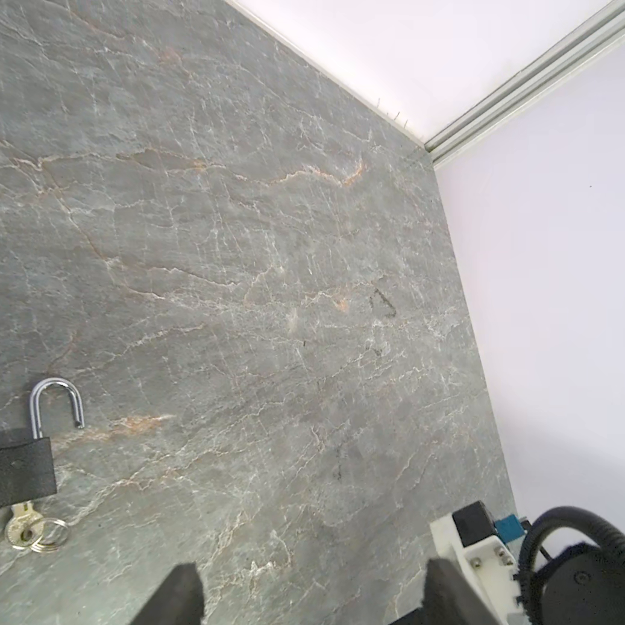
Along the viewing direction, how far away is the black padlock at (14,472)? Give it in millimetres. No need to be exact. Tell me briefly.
The camera depth at the black padlock at (14,472) is 197mm.
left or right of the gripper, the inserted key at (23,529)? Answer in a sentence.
To bring the tool in line with the inserted key at (23,529), nudge it left.
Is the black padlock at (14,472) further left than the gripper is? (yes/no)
yes
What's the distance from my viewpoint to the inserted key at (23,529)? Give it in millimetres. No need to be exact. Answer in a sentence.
The inserted key at (23,529) appears at a camera distance of 199mm.
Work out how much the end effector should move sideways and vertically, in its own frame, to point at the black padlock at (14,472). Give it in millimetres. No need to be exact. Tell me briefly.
Shift 140mm left and 48mm down.
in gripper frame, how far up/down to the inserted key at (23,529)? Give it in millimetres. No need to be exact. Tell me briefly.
It's 72mm down in the gripper's frame.
